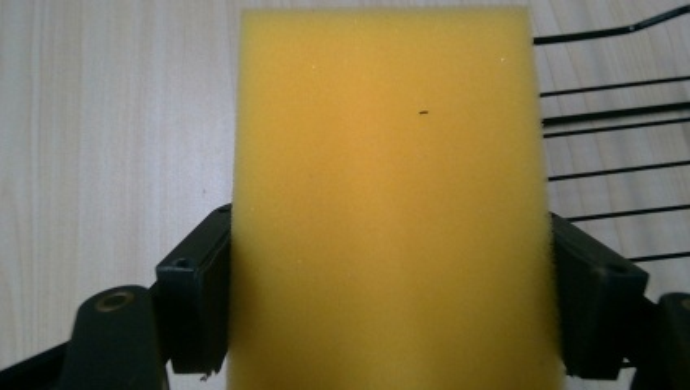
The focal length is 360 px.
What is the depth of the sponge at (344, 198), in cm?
7.7
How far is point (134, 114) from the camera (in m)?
0.190
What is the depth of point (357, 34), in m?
0.077
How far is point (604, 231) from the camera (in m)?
0.169
